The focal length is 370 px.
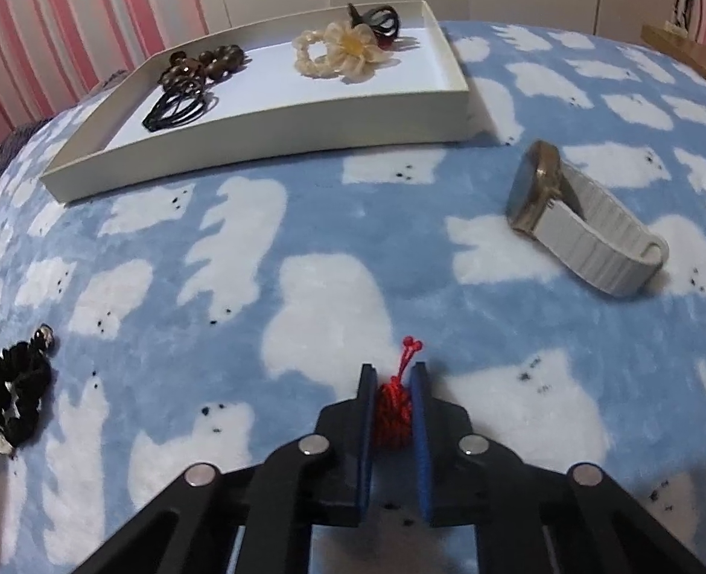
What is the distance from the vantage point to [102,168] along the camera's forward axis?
0.702ft

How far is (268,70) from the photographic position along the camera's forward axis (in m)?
0.302

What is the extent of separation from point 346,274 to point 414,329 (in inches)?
1.53

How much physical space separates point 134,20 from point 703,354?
2233mm

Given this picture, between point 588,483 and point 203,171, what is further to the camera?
point 203,171

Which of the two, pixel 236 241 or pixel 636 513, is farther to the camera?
pixel 236 241

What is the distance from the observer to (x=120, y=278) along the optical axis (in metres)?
0.180

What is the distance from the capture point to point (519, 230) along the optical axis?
0.506 feet

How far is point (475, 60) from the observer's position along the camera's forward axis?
0.263m

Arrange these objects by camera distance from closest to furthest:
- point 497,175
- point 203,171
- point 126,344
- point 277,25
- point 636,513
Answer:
point 636,513
point 126,344
point 497,175
point 203,171
point 277,25

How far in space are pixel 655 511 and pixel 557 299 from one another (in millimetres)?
95

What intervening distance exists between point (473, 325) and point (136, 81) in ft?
1.419

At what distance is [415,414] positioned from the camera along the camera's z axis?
0.097m

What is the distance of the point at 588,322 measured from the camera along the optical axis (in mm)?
125

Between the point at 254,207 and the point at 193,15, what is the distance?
5.997ft

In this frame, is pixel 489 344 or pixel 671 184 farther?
pixel 671 184

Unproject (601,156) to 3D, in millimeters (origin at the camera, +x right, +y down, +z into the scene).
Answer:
(148, -79, 176)

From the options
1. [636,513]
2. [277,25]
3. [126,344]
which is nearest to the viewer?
[636,513]

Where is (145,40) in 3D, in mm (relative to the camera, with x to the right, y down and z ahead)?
(-1127, -1252, 1390)

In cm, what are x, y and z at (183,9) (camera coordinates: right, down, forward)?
(-86.2, -130.8, 127.3)

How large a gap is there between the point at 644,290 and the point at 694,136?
0.187 m

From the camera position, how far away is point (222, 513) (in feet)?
0.220

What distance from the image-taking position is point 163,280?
0.567 ft
